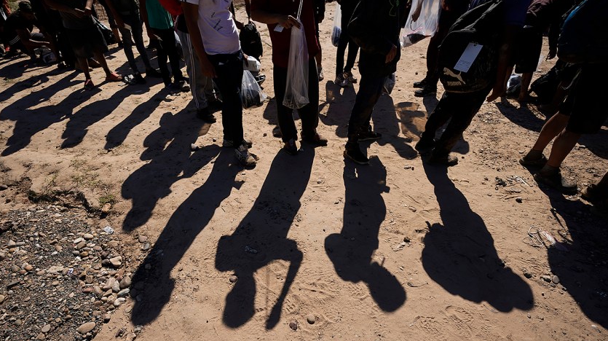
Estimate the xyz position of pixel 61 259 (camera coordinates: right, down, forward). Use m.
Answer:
(-1.97, 0.72, 2.55)

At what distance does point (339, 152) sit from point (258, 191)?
3.74 feet

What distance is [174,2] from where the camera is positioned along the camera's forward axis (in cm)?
296

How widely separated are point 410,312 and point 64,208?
322 cm

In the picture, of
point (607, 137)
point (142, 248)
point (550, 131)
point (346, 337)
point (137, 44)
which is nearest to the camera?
point (346, 337)

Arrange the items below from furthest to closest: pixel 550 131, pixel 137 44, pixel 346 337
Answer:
pixel 137 44 → pixel 550 131 → pixel 346 337

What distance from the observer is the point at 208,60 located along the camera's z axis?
2917 mm

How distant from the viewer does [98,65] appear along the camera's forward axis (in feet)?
20.5

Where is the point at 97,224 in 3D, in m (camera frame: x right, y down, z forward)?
(-1.89, 0.49, 2.87)

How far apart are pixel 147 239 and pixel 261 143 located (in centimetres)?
174

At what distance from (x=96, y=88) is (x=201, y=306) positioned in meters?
4.79

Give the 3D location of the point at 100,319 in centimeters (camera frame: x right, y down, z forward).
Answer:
(-140, 102, 215)

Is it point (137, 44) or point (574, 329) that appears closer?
point (574, 329)

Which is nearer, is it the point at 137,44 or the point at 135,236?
the point at 135,236

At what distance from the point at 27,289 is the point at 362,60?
11.1ft

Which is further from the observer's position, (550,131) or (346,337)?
(550,131)

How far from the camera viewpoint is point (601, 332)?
7.07ft

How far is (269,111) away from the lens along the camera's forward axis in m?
4.64

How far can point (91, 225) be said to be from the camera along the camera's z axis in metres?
2.85

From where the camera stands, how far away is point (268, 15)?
279cm

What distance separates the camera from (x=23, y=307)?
2.20 meters

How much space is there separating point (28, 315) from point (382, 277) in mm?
2521

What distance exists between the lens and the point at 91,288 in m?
2.35
